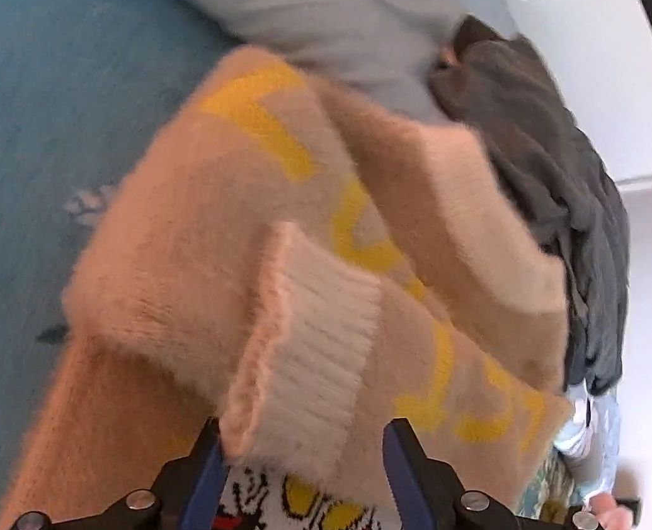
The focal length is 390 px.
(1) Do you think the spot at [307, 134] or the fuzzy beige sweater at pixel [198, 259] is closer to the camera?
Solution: the fuzzy beige sweater at pixel [198, 259]
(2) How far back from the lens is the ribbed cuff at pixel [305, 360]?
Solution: 0.119 metres
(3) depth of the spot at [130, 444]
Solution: 0.103 metres
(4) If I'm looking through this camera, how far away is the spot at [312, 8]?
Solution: 0.165 metres
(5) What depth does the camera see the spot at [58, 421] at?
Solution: 0.094 metres
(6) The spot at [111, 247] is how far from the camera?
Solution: 0.098 metres
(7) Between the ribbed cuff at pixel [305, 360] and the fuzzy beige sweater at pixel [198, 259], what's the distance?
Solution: 0.046 metres
